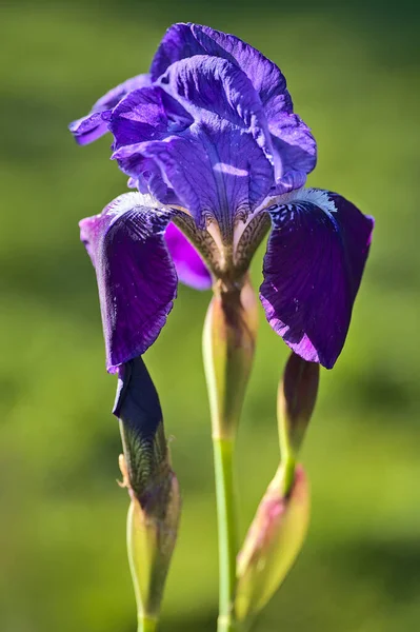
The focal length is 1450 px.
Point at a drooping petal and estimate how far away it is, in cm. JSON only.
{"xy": [315, 271], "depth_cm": 48.5}
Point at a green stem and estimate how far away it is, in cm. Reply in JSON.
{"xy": [225, 532], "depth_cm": 51.4}
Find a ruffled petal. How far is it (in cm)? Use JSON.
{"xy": [131, 273], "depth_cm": 48.0}
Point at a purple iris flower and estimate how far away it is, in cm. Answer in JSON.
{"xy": [219, 200], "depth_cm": 51.1}
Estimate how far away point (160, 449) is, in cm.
50.4
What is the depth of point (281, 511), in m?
0.539
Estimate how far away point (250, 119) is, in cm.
49.6
